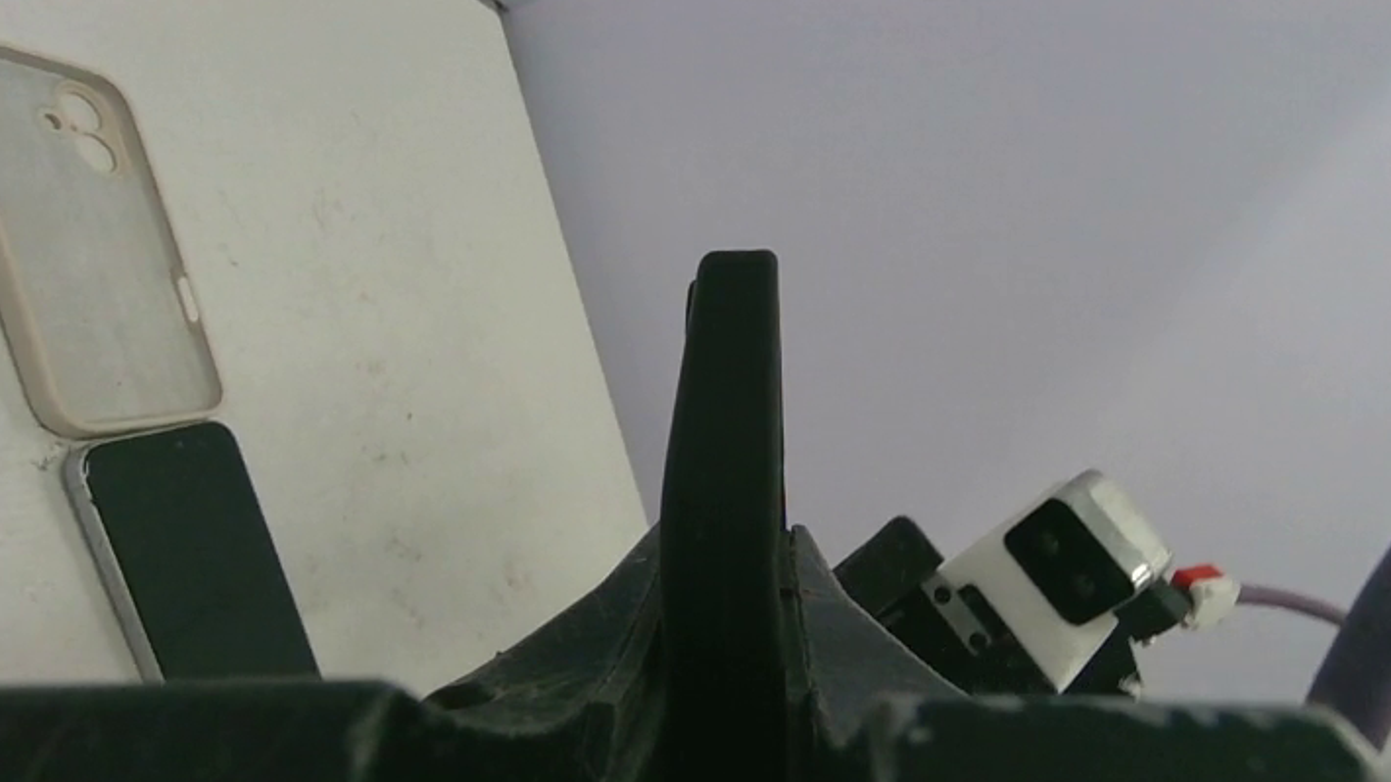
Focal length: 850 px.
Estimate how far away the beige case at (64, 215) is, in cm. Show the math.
Real size ~ 15.2 cm
Edge pixels: (5, 47), (140, 427)
Apparent size = sqrt((140 - 5)**2 + (427 - 47)**2) = 403 px
Distance = focal length * real size / apparent size = 850 * 15.2 / 403 = 32.1 cm
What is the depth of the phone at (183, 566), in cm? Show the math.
Real size ~ 6.8 cm
Edge pixels: (109, 594), (269, 535)
Apparent size = sqrt((269 - 109)**2 + (594 - 535)**2) = 171 px
Distance = focal length * real size / apparent size = 850 * 6.8 / 171 = 33.8 cm
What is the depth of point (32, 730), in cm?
3.3
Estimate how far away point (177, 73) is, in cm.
40.2
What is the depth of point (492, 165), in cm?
70.1
